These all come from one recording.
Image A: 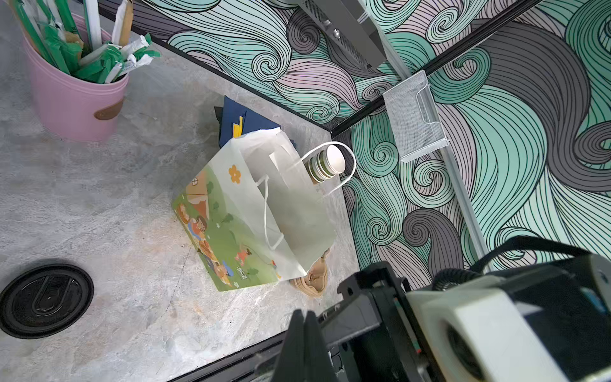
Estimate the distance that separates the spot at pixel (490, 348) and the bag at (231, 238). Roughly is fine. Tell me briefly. I'd say 344 mm.
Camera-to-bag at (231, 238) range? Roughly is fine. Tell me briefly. 363 mm from the camera.
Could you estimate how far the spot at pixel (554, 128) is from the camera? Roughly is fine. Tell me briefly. It's roughly 594 mm from the lens.
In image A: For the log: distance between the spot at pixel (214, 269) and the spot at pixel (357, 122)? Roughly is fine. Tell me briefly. Estimated: 882 mm.
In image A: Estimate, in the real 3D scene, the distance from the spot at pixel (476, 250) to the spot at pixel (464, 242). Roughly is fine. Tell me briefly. Best guess: 44 mm.
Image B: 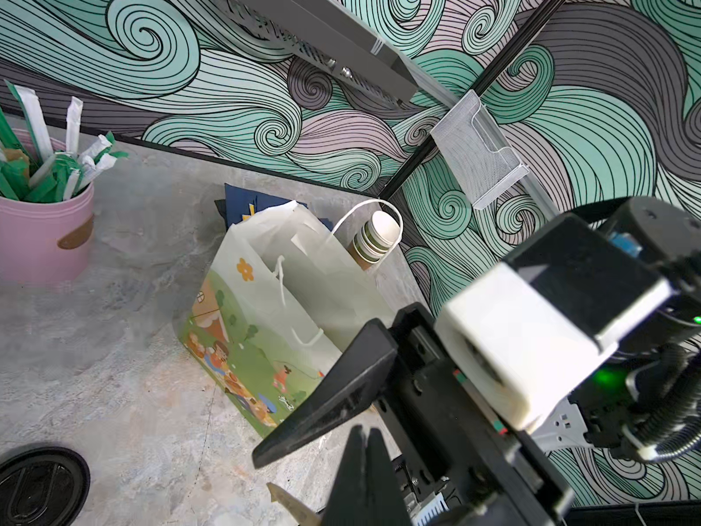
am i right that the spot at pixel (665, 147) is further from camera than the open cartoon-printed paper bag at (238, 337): Yes
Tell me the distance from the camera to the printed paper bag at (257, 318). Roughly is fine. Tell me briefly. Around 346 mm.
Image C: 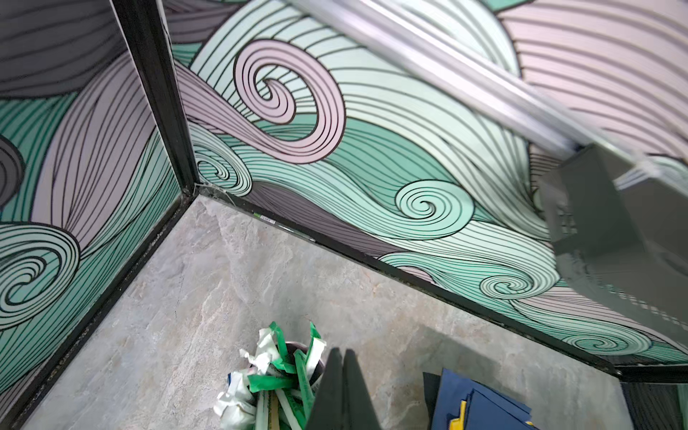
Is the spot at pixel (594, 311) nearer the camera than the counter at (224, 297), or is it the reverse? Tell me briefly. The counter at (224, 297), I think.
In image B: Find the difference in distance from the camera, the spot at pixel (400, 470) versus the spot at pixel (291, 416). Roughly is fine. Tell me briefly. About 47 mm further away.
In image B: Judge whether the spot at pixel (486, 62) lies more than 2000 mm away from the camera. No
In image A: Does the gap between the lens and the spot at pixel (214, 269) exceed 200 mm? Yes
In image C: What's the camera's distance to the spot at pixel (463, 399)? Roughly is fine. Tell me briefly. It's 397 mm away.
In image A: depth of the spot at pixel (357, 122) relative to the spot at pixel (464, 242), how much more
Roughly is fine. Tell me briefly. About 317 mm further away.
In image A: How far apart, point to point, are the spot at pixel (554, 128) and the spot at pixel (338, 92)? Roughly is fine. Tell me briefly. 661 mm or so.
